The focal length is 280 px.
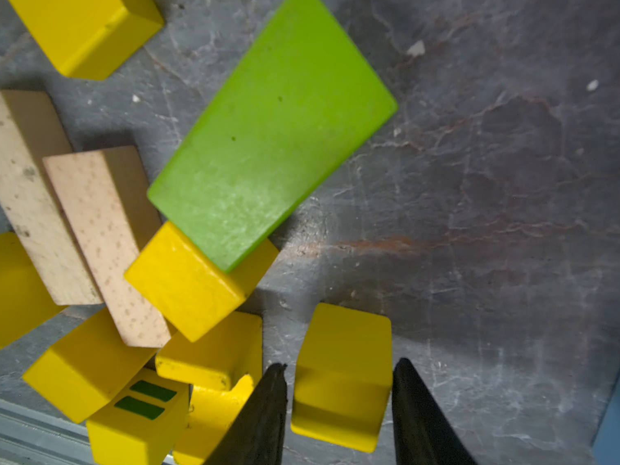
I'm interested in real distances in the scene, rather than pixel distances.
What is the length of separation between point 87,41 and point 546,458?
0.22 metres

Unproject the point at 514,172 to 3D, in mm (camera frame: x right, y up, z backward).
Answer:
(63, 17, -78)

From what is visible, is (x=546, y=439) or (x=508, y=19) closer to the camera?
(x=508, y=19)

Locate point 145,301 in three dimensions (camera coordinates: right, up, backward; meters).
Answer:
(-0.063, -0.025, -0.114)

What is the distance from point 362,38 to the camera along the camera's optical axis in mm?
76

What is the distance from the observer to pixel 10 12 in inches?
3.96

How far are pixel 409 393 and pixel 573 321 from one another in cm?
6.8

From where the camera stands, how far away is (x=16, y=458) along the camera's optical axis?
0.23 meters

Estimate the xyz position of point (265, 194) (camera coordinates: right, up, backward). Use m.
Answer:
(-0.011, 0.009, -0.069)

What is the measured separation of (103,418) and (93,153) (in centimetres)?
10.6

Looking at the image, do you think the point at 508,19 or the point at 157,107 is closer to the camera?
the point at 508,19

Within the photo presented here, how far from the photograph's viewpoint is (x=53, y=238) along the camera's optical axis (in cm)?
11.4

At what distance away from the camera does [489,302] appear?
0.10m

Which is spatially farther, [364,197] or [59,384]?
[59,384]

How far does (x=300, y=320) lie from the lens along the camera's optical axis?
11.9cm

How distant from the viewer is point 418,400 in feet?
0.24

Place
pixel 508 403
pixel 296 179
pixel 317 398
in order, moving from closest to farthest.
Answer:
pixel 296 179
pixel 317 398
pixel 508 403

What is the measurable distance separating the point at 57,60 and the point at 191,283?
0.234ft

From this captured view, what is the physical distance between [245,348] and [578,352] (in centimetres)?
12.5

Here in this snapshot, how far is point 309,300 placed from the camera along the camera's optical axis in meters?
0.11

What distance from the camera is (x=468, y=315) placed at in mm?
99

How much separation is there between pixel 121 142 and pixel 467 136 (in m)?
0.12

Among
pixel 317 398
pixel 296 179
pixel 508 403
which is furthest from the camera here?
pixel 508 403
